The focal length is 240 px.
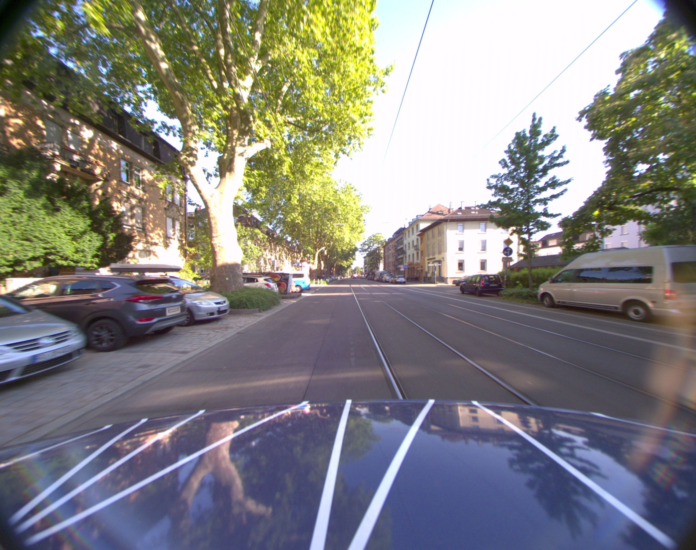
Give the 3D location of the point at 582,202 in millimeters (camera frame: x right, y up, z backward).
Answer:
(12941, 4154, -13590)

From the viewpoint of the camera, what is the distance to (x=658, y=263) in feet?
24.4

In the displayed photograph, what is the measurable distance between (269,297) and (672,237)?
23.1 meters

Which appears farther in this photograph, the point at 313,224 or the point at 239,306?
the point at 313,224

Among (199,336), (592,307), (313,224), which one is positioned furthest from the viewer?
(313,224)

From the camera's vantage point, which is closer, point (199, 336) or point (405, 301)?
point (199, 336)

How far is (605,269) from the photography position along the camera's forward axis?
893 centimetres

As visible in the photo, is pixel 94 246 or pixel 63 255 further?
pixel 94 246

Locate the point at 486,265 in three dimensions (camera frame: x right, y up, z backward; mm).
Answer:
(20981, 1879, -37381)

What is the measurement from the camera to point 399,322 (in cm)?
827

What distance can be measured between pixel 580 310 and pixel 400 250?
62.7 m

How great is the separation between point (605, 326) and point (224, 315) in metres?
12.3

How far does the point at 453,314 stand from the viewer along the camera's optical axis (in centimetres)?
982

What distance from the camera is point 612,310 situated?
27.8 feet

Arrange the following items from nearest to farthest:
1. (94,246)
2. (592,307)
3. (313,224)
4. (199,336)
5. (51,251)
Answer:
(199,336) < (592,307) < (51,251) < (94,246) < (313,224)

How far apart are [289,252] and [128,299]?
72210 mm

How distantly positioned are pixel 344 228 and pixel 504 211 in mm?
25353

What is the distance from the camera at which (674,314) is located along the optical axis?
704 centimetres

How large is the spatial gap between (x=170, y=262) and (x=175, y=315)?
22521mm

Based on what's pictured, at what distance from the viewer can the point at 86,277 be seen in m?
14.5

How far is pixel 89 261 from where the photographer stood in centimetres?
1274

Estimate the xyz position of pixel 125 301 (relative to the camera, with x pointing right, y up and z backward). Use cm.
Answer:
(-484, -52, -529)

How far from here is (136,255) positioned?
20.0 metres
